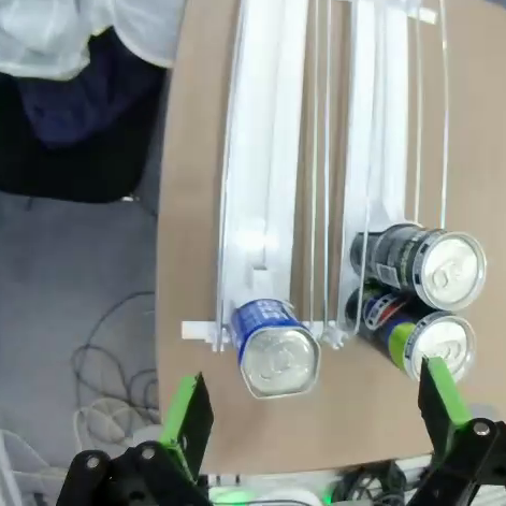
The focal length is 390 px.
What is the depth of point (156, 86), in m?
0.783
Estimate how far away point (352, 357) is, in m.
0.403
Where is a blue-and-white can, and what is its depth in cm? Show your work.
Position in the image: (275, 351)
Edge pixels: (238, 356), (312, 337)
Span in pixels = sqrt((312 - 238)**2 + (356 - 337)**2) = 76 px
Real span ~ 4.7 cm
Depth = focal length * real span / span in pixels = 390 * 4.7 / 76 = 24.1 cm
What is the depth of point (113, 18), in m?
0.556
